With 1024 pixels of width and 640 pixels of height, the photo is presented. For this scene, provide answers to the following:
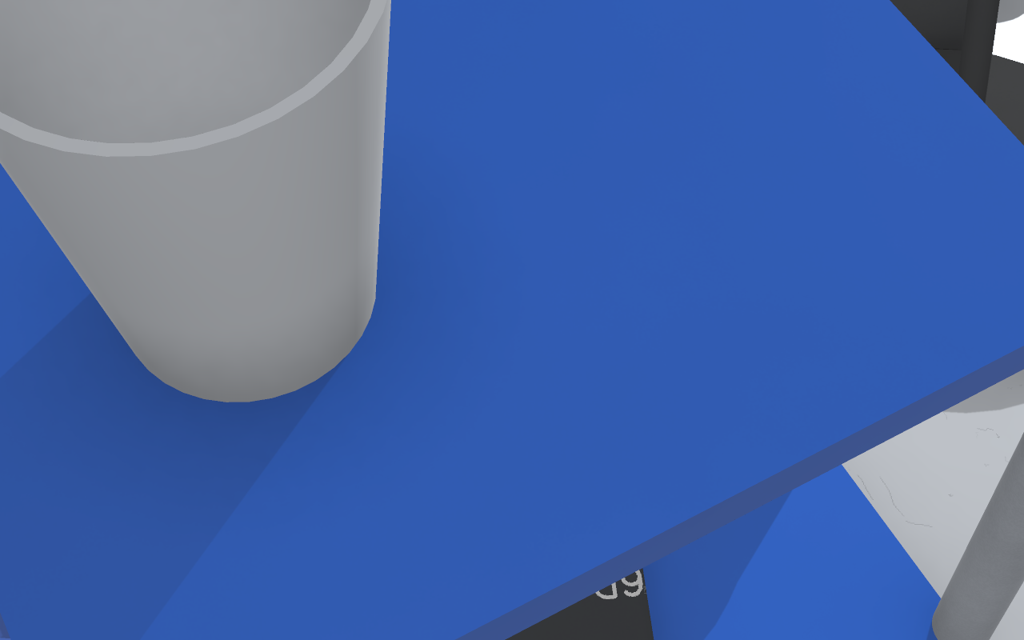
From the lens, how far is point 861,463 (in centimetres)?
63.9

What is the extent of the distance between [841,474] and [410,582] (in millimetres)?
297

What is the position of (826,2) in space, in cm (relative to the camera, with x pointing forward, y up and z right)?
(45.4, 8.8, 8.7)

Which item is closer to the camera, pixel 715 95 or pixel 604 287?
pixel 604 287

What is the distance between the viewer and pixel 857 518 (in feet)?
2.004

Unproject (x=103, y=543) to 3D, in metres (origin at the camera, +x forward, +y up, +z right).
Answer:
(0.369, -0.051, -0.092)

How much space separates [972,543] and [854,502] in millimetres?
86

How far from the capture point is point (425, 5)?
1.498ft

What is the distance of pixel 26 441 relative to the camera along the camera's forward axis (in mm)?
384

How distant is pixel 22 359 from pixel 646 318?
0.152m

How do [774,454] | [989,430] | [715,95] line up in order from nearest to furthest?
1. [774,454]
2. [715,95]
3. [989,430]

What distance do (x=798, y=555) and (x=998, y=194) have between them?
222mm

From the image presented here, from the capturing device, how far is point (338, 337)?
0.383 metres

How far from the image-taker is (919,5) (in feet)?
2.365

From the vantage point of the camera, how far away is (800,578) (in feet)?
1.963

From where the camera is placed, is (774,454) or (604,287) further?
(604,287)

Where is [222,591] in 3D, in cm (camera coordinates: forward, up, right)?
(36.2, -6.0, -6.4)

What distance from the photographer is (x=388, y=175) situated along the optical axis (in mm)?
424

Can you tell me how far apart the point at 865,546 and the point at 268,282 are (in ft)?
1.095

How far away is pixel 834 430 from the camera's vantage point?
1.249ft

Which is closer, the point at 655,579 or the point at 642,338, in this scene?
the point at 642,338

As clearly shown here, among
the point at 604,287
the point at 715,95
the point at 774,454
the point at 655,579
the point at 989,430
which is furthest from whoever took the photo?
the point at 989,430

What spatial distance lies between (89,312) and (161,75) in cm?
6.3
